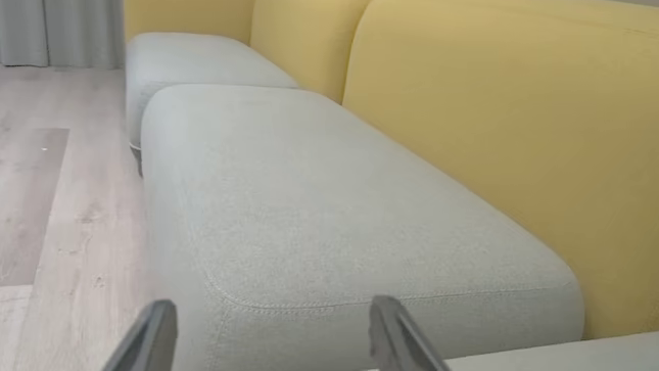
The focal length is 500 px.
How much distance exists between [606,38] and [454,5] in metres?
0.44

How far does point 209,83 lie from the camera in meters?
1.54

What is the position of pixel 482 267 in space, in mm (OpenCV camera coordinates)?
(202, 110, 680)

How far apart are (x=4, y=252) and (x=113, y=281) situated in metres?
0.31

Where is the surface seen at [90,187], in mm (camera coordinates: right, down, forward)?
(-771, 0, 1553)

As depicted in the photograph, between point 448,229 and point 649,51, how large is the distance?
14.28 inches

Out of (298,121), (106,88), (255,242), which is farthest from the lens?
(106,88)

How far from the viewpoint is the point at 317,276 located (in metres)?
0.59

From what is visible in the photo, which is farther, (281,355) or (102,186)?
(102,186)

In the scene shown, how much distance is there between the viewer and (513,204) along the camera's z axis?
933mm

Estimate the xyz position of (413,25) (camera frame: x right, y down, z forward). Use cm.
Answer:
(19.5, -37.9, 130.4)

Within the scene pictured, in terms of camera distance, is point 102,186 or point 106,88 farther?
point 106,88

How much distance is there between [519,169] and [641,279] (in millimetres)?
282

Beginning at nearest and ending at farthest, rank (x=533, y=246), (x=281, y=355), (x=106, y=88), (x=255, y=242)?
(x=281, y=355) → (x=255, y=242) → (x=533, y=246) → (x=106, y=88)

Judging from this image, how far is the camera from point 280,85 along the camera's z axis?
1696 millimetres

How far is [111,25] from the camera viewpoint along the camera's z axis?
3324mm

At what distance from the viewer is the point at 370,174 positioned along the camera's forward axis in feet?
2.98

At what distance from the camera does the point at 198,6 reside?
2.61 m

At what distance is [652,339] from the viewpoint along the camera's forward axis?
1.822 ft

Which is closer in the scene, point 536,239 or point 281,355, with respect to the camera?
point 281,355

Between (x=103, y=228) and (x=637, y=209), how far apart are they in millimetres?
1202

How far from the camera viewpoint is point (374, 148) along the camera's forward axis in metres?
1.08

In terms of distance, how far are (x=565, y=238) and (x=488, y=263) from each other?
0.672 feet
